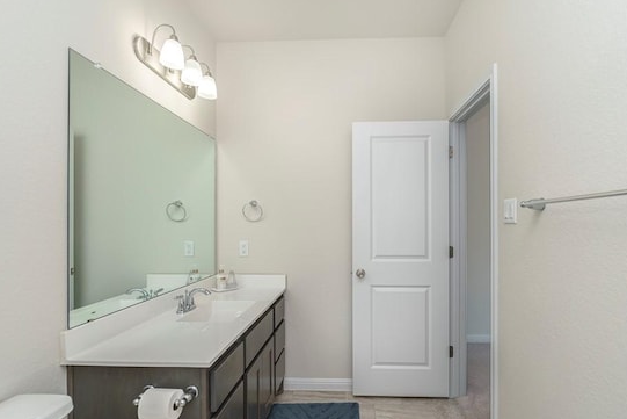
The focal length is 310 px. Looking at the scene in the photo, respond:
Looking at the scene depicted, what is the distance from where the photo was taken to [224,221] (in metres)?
2.53

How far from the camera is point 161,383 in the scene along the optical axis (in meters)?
1.14

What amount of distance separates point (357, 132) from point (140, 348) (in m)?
1.84

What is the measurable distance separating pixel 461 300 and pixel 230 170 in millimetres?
2056

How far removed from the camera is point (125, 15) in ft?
5.17

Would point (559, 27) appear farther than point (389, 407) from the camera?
No

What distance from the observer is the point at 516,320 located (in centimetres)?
131

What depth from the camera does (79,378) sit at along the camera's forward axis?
1.17 meters

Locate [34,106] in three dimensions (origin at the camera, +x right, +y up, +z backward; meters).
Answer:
(-0.93, 0.34, -1.10)

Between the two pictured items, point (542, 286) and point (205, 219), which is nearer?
point (542, 286)

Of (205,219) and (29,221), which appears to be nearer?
(29,221)

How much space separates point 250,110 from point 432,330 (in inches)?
86.6

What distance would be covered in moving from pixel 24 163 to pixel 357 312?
1.97 m

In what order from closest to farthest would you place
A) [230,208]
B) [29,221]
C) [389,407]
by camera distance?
[29,221]
[389,407]
[230,208]

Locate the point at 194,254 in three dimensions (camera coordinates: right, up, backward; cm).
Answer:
(-81, -32, -217)

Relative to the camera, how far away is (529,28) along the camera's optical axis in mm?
1269

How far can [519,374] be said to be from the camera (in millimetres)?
1272

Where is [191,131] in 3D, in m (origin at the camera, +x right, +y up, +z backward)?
(-0.83, 0.53, -2.20)

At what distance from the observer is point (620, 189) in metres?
0.80

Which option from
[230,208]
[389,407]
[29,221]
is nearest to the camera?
[29,221]

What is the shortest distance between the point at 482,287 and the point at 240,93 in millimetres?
3105

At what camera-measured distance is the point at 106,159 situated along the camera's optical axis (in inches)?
55.9

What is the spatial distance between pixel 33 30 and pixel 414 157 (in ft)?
6.69
